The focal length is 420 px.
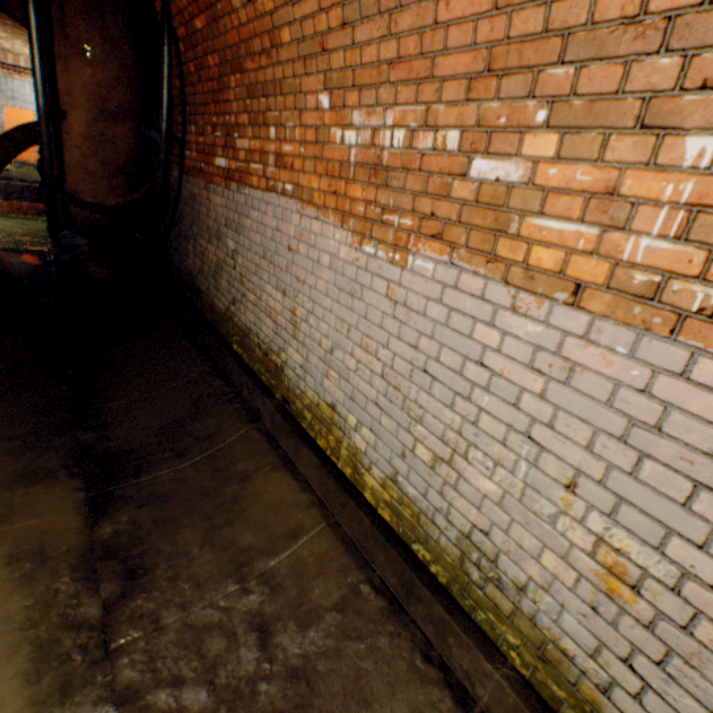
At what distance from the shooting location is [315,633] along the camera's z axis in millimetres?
2273

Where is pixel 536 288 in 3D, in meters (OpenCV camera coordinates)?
(0.68, -0.26, 1.62)

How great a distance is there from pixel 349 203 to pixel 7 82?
2290cm

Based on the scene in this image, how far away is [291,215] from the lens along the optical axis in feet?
10.4

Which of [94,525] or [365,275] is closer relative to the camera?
[365,275]

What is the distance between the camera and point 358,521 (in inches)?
103

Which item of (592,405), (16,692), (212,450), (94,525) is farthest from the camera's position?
(212,450)

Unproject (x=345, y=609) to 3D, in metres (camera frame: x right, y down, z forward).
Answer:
(-0.07, 1.41, 2.33)

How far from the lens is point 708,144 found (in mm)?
1151

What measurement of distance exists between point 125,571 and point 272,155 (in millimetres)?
3074

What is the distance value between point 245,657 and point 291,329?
2149 millimetres

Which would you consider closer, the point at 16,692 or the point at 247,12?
the point at 16,692

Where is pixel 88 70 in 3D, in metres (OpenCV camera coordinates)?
(-2.56, -2.73, 4.00)

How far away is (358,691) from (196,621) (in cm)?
98

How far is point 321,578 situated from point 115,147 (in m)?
4.71

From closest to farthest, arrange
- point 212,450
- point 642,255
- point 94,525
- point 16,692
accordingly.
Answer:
1. point 642,255
2. point 16,692
3. point 94,525
4. point 212,450

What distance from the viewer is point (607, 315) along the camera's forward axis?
143cm

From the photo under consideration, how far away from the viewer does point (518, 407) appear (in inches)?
68.5

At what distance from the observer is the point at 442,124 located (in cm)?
187

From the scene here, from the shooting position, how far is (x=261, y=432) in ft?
11.8

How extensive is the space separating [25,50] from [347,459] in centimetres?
2136

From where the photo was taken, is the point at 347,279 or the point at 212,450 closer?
the point at 347,279

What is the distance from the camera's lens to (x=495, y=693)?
184 centimetres
